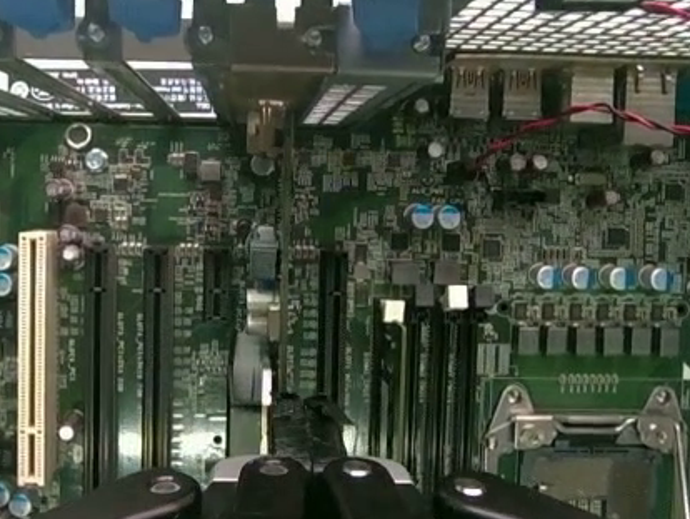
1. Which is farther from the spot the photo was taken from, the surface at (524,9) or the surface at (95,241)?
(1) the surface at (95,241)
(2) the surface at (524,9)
1
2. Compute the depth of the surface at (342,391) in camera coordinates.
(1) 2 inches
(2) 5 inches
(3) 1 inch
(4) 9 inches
4
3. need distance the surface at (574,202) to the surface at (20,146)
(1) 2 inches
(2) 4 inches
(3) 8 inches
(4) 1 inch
3
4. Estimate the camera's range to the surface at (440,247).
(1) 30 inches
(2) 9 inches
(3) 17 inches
2
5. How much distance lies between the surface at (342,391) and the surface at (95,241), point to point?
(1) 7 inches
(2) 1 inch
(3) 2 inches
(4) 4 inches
4
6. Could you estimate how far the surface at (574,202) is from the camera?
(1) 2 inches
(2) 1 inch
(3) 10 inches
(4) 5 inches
3
